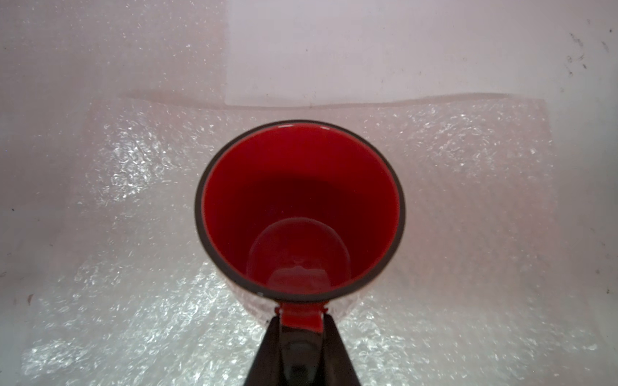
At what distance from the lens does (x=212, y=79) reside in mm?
248

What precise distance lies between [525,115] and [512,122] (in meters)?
0.016

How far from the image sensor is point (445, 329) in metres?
0.188

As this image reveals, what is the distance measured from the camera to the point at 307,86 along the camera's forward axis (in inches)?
9.65

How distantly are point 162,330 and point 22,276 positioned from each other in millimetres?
128

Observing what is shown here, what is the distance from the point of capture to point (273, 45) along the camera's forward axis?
0.851ft

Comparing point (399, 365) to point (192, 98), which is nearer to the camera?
point (399, 365)

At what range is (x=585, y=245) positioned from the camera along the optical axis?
0.666 feet

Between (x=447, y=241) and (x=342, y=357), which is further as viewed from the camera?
(x=447, y=241)

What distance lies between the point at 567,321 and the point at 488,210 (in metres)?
0.092

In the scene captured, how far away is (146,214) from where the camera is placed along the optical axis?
212 mm

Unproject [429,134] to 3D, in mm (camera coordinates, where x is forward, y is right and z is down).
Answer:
(230, 113, -52)

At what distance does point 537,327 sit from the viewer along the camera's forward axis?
0.187m

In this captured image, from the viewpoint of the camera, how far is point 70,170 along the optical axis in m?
0.224

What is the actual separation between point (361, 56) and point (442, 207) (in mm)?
162

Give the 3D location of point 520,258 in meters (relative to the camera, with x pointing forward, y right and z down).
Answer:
(0.200, 0.172, 0.050)

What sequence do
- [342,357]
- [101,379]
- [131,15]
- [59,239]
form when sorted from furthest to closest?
[131,15] → [59,239] → [101,379] → [342,357]

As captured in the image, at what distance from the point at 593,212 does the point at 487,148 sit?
0.096m

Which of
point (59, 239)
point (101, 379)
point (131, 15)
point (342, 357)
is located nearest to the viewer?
point (342, 357)

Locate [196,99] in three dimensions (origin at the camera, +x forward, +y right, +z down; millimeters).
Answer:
(242, -112, -87)

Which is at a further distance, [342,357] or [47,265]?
[47,265]

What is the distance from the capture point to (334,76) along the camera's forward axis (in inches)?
9.76

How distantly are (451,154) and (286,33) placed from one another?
0.206m
